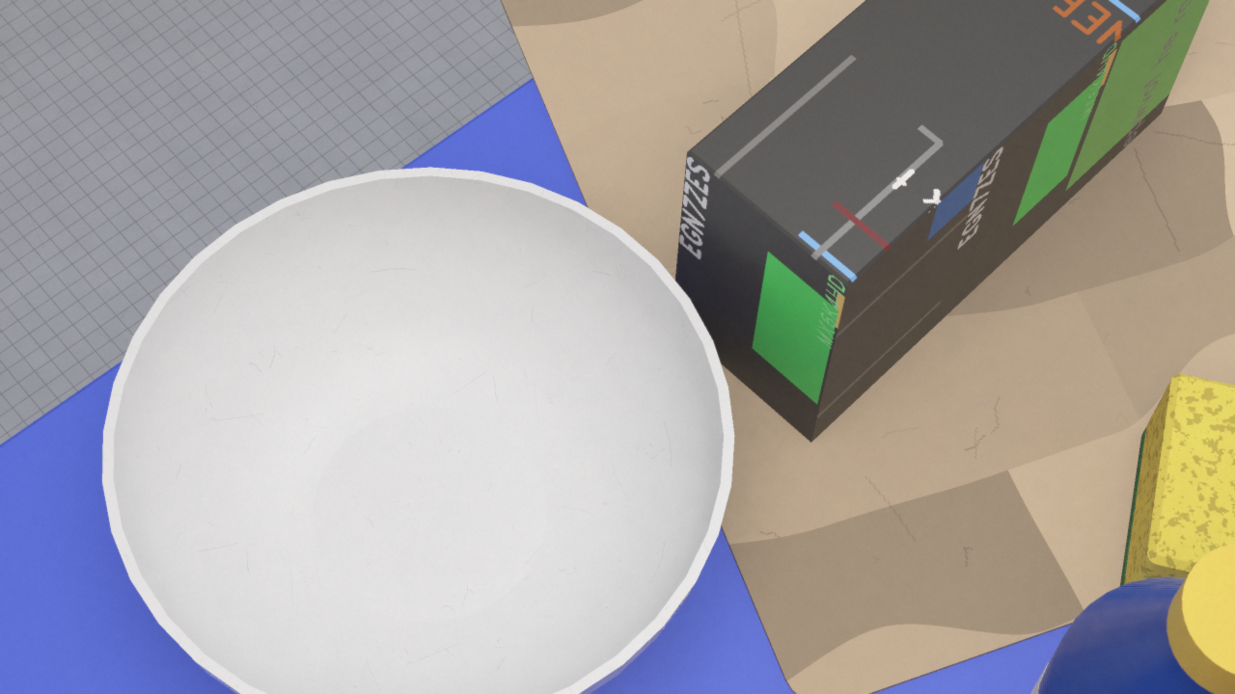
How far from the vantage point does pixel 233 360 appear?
66.8 cm

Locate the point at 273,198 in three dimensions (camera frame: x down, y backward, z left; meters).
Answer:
(-0.100, -1.505, 0.231)

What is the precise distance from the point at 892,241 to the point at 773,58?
0.163 m

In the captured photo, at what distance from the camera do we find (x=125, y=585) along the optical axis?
660mm

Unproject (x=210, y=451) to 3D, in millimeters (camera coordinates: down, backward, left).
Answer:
(31, -660, 120)

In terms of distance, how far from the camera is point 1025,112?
624 mm

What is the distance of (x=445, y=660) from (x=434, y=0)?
39.39 inches

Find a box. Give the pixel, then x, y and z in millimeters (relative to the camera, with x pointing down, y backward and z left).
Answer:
(905, 177), at (-46, -613, -79)

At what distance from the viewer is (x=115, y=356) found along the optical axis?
4.746ft

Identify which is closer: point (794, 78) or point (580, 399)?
point (794, 78)

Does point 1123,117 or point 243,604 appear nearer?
point 243,604

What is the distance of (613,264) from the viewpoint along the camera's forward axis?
663 mm

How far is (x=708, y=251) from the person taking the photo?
0.648 metres

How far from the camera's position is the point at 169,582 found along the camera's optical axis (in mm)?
624

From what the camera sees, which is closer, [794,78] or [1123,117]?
[794,78]

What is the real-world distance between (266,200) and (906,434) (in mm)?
888

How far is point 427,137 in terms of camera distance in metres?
1.530

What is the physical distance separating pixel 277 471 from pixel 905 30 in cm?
22.6
